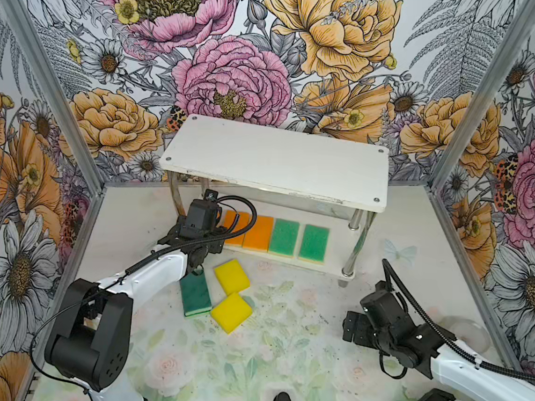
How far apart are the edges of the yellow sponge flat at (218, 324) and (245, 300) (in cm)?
9.2
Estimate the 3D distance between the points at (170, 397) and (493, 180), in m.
1.023
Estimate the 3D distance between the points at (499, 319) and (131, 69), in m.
1.214
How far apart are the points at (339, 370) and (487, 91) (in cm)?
85.6
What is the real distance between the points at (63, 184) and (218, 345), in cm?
67.3
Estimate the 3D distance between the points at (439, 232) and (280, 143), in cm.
64.1
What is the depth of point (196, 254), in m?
0.685
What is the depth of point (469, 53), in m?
0.950
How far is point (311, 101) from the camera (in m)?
1.046
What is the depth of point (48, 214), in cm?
99.2
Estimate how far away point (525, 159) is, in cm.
88.0
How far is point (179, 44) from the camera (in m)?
0.922
